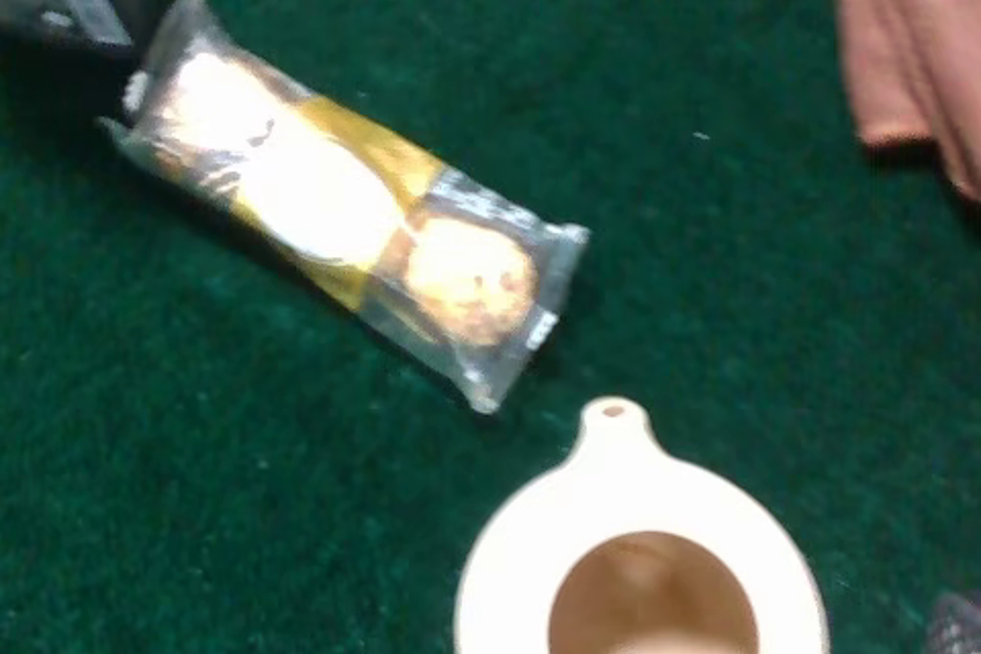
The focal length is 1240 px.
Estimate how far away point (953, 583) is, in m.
0.336
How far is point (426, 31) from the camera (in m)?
0.373
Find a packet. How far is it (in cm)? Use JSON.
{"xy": [446, 268], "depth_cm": 33.2}
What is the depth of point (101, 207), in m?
0.367
